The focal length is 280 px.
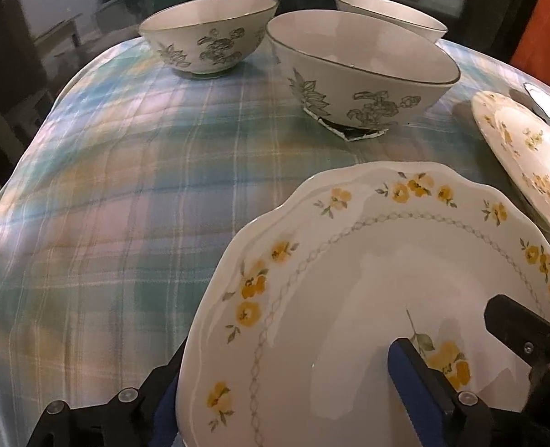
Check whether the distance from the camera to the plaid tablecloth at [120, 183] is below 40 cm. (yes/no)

Yes.

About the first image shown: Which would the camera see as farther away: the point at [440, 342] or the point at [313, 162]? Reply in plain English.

Of the point at [440, 342] and the point at [313, 162], the more distant from the viewpoint is the point at [313, 162].

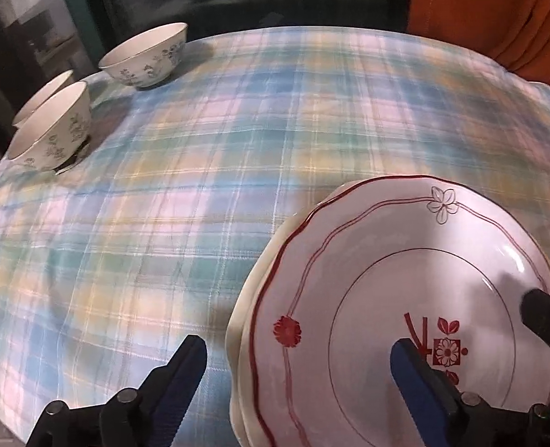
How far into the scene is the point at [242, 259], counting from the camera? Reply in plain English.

The photo places the point at [242, 259] at a depth of 17.9 cm.

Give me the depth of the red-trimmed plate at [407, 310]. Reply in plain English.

The red-trimmed plate at [407, 310] lies at roughly 12.3 cm from the camera.

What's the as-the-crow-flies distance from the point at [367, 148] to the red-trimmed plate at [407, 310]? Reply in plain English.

Straight-line distance, the point at [367, 148] to the red-trimmed plate at [407, 310]: 14.6 cm.

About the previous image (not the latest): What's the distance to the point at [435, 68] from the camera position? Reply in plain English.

The photo places the point at [435, 68] at a depth of 14.4 cm.

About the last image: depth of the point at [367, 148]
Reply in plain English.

The range from the camera to the point at [367, 148] is 22.2 cm.

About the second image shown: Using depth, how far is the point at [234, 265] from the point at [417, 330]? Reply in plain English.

The distance separating the point at [234, 265] and the point at [417, 330] is roughly 11.6 cm.

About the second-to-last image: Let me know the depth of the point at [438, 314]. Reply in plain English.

Measured from the camera, the point at [438, 314] is 11.2 cm away.

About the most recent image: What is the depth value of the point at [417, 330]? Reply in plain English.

From the look of it, the point at [417, 330] is 11.8 cm from the camera.

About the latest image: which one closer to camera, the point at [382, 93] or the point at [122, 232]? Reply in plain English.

In the comparison between the point at [382, 93] and the point at [122, 232], the closer to the camera is the point at [122, 232].

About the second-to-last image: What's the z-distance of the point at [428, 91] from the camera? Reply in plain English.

Relative to the camera, the point at [428, 91] sits at a depth of 11.8 cm.

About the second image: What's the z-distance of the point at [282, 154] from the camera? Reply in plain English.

From the look of it, the point at [282, 154] is 22.5 cm from the camera.

